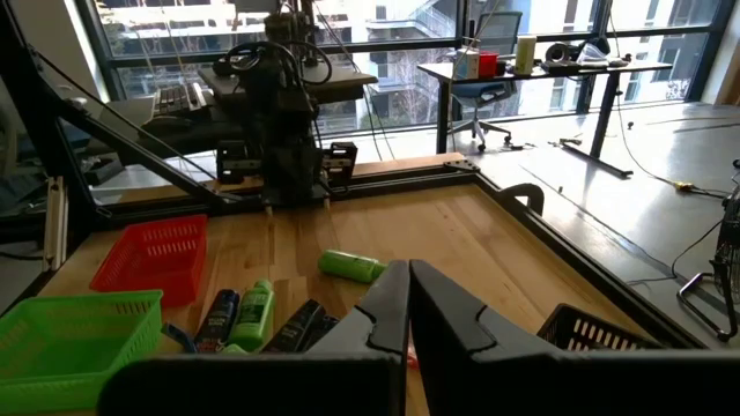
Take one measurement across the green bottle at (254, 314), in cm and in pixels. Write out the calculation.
Real span ≈ 3.7 cm
Opposite edges: (239, 310), (269, 319)
Span in the image = √((269 − 239)² + (319 − 310)²) = 31 px
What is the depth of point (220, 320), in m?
0.42
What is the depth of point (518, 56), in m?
2.36
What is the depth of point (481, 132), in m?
3.50
